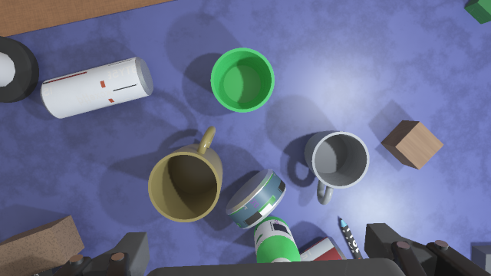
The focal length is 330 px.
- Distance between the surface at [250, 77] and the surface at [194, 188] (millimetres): 180
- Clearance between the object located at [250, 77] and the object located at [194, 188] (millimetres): 29
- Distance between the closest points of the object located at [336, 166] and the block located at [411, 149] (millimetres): 46
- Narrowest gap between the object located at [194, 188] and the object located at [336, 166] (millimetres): 115
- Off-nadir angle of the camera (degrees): 5
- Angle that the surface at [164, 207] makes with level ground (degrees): 89
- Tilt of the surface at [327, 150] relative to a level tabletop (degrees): 0
